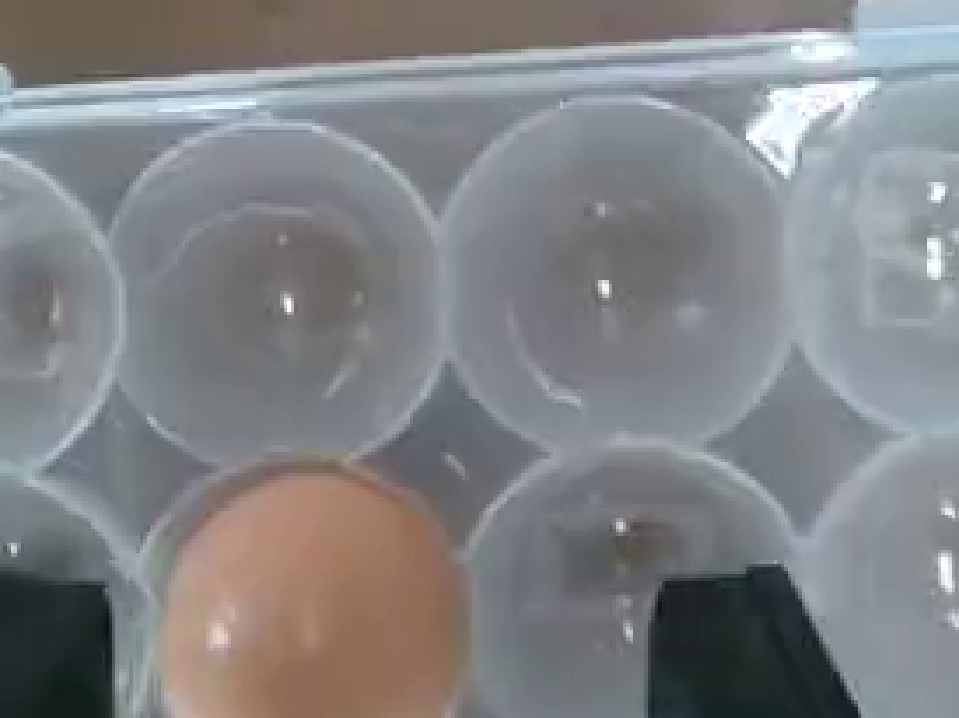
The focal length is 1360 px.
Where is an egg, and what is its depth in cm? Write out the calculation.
Position in the image: (313, 607)
Opposite edges: (159, 642), (467, 642)
Size in pixels = 467 - 159 = 308 px
True size ≈ 4.1 cm
Depth = focal length · true size / size in pixels = 1360 · 4.1 / 308 = 18.1 cm
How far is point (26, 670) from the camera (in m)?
0.116
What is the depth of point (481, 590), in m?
0.195
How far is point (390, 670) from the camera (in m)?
0.176
